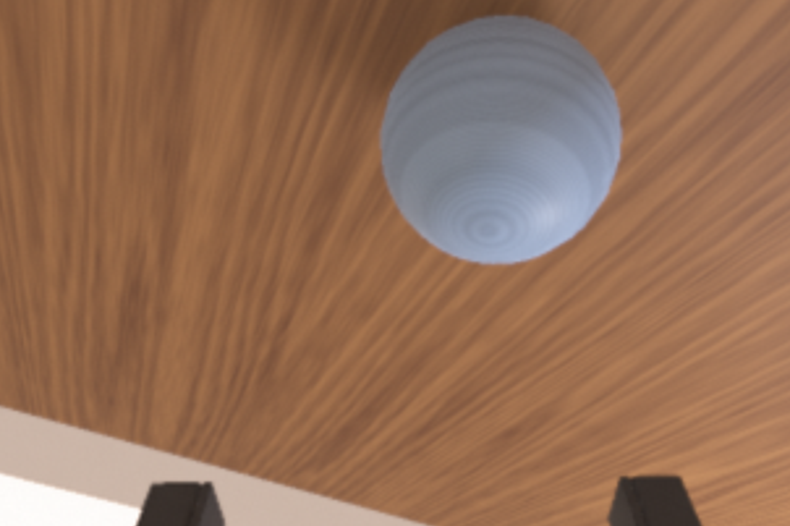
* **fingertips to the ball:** 3.0 inches
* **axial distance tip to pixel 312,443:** 8.5 inches
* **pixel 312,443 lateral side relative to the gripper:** left
